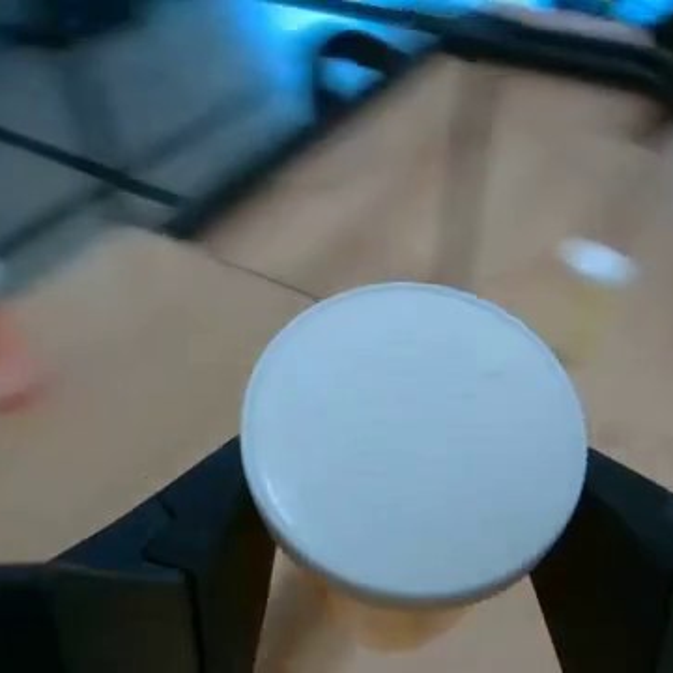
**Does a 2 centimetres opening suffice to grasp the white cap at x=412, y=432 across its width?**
no

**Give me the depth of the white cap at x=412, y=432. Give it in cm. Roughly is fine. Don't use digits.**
eight centimetres

